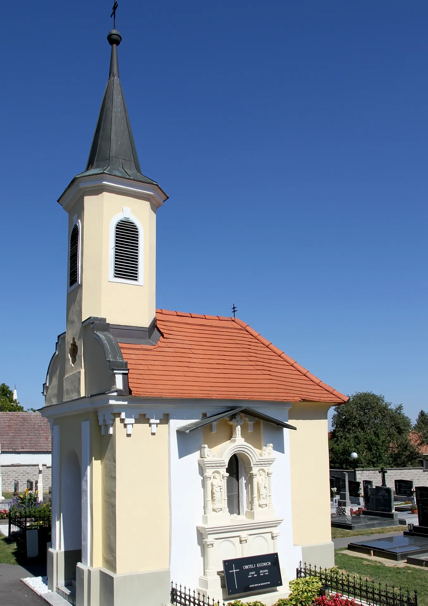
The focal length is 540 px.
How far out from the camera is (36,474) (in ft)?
132

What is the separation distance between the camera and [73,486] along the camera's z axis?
13754 millimetres

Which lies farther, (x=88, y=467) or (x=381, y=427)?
(x=381, y=427)

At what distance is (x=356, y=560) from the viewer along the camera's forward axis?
16.7 meters

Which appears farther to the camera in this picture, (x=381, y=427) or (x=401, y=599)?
(x=381, y=427)

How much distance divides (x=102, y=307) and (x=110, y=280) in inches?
27.3

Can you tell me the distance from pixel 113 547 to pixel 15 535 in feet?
38.4

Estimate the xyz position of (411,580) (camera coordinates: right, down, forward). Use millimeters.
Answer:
(5199, 7304, 14118)

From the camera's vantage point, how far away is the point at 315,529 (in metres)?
13.6

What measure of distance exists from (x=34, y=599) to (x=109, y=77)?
44.6ft

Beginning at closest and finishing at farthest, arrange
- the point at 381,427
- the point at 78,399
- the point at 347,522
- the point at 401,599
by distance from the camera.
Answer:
the point at 401,599, the point at 78,399, the point at 347,522, the point at 381,427

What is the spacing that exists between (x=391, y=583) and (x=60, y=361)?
10.4m

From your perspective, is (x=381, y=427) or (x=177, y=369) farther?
(x=381, y=427)

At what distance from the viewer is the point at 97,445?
11.7 m

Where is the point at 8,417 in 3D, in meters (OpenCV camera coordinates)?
(-17.58, 9.77, 45.82)

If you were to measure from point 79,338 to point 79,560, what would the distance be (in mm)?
5702

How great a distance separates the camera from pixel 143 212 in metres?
13.9

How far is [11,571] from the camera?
1551 centimetres

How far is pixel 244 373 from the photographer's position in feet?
44.7

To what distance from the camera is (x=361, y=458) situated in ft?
144

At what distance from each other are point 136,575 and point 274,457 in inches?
163

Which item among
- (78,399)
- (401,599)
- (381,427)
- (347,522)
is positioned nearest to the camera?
(401,599)

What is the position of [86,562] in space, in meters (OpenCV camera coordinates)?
(-2.73, 5.55, 11.37)
